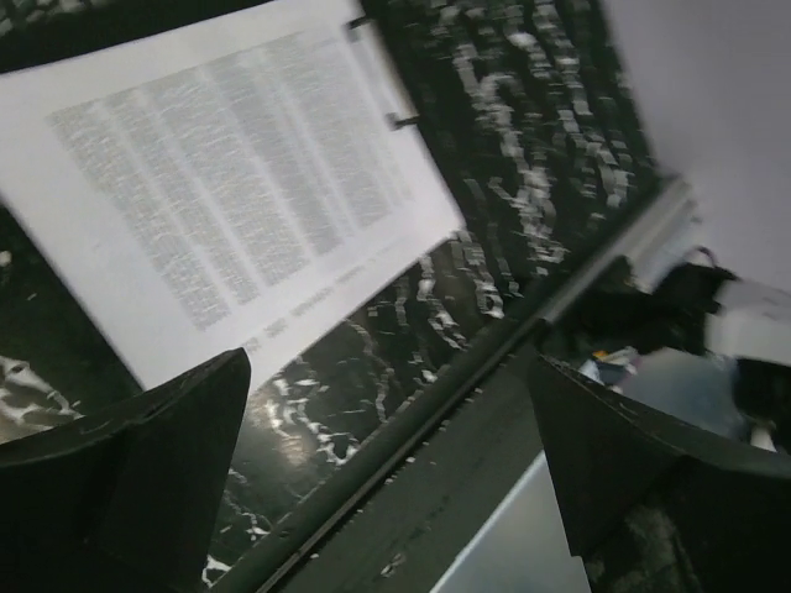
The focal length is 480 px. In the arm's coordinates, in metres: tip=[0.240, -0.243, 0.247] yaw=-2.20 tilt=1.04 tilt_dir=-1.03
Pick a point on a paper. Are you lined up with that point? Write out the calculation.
Paper: at (210, 176)
Spot straight below the gripper: (211, 338)
Offset right in the picture ≈ -0.005 m
Offset up in the picture ≈ 0.116 m
Picture right, in the arm's axes = (cos(yaw), sin(yaw)) = (cos(-2.20), sin(-2.20)) = (-0.589, -0.808)
Picture up, in the arm's axes = (-sin(yaw), cos(yaw)) = (0.808, -0.589)
Move = offset right × picture right + offset up × picture up = -0.005 × (-0.589, -0.808) + 0.116 × (0.808, -0.589) = (0.097, -0.064) m
Target = tip + move = (0.240, -0.243) + (0.097, -0.064) = (0.337, -0.307) m
Distance to move = √(0.097² + (-0.064)²) = 0.116 m
Lined up (within 0.02 m)? 0.116 ≥ 0.02, so no
